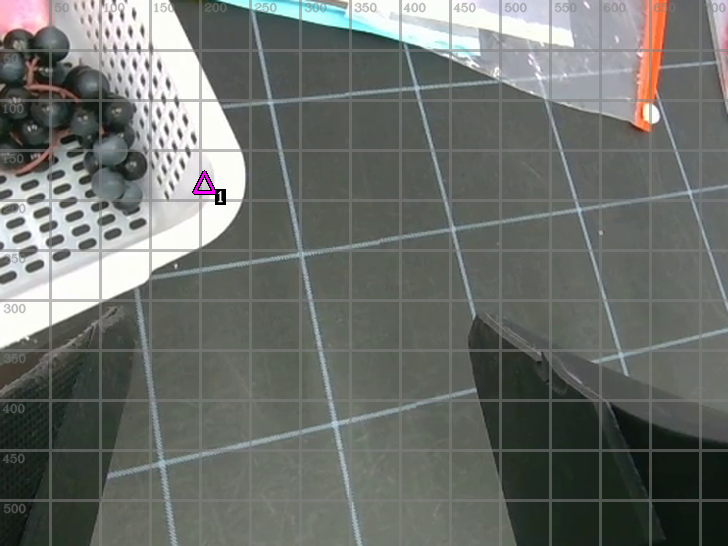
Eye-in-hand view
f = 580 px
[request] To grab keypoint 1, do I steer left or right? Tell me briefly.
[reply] Left, as far as I can tell.
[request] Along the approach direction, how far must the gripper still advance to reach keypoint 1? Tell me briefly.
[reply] Around 0.126 m to go.
